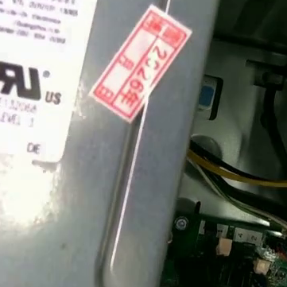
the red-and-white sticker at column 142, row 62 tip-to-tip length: 15 mm
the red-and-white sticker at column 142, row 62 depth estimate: 42 mm
